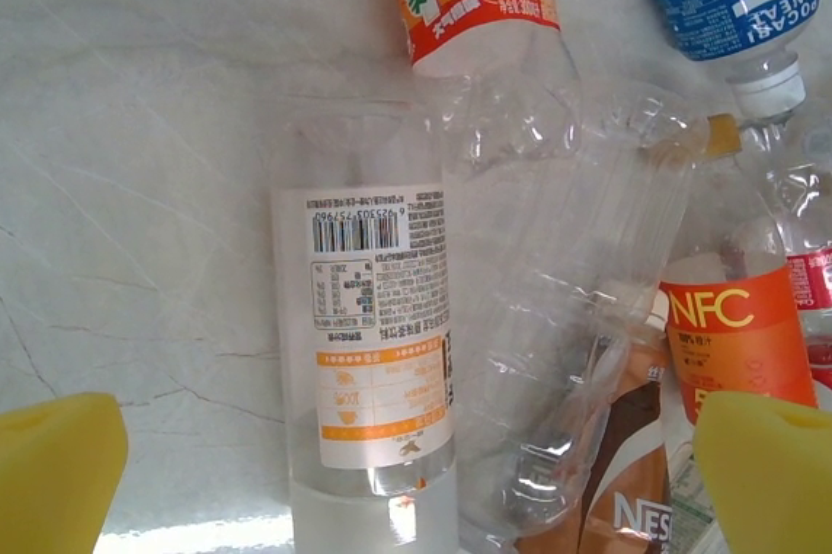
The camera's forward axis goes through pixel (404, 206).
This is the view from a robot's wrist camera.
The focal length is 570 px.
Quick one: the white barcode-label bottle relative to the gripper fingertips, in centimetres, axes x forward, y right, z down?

(7.3, -1.4, -2.8)

